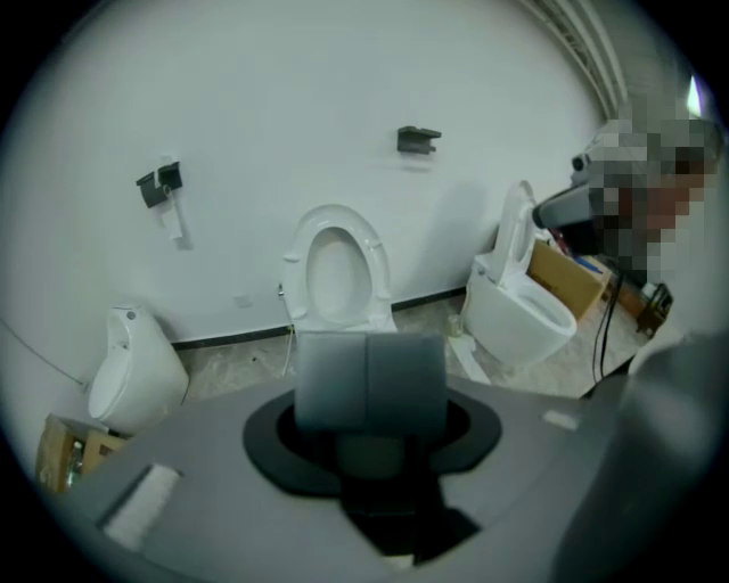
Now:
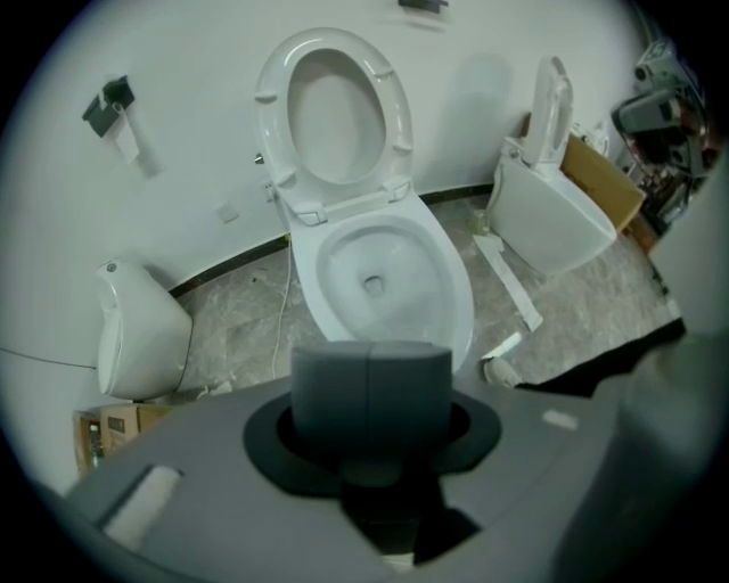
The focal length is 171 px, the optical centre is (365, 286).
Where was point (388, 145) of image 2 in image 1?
[373, 295]
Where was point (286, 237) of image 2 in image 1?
[288, 327]
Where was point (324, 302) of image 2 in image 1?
hidden
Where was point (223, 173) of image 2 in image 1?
[247, 272]
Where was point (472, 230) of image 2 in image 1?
[447, 333]
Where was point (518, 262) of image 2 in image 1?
[489, 359]
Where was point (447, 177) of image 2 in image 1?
[427, 285]
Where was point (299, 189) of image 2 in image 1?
[307, 321]
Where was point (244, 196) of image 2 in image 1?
[260, 292]
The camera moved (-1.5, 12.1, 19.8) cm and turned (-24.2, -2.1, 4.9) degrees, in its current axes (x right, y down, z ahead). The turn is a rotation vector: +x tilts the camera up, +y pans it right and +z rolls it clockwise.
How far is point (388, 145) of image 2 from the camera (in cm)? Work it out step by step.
Same point in image 1: (373, 295)
Lens distortion: too large to triangulate
Estimated depth ≈ 32.6 cm
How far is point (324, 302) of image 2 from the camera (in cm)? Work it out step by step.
Same point in image 1: hidden, so can't triangulate
Estimated depth ≈ 31.6 cm
